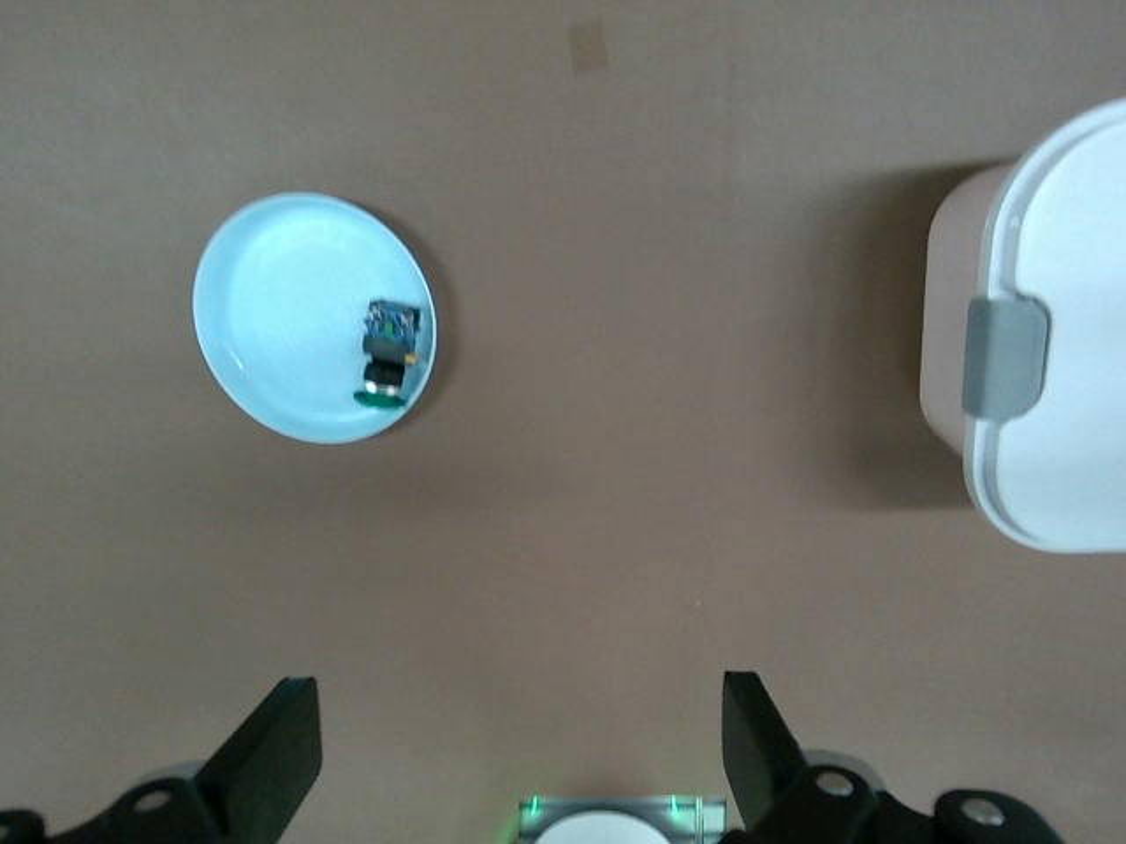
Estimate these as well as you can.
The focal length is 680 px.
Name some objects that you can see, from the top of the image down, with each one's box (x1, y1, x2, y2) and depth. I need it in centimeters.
- white lidded plastic container: [920, 100, 1126, 552], 34.8 cm
- light blue plate: [194, 193, 436, 443], 51.8 cm
- small toy figure: [354, 301, 420, 408], 49.6 cm

